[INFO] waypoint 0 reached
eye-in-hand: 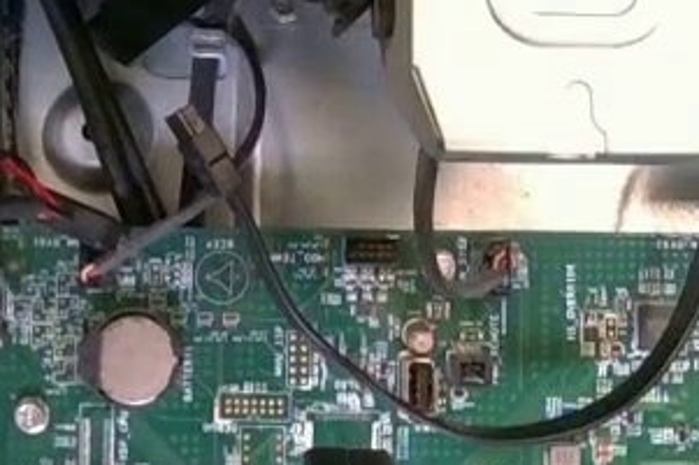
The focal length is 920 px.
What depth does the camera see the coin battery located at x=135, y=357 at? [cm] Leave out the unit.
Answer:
20.9
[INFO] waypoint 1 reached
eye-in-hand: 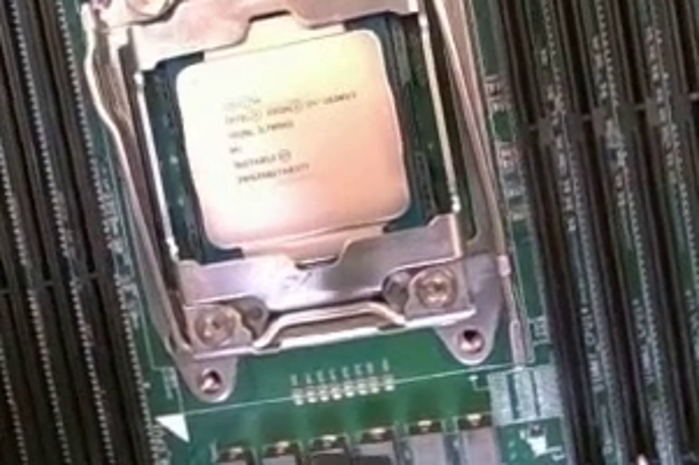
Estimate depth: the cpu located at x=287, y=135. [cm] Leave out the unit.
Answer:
18.2
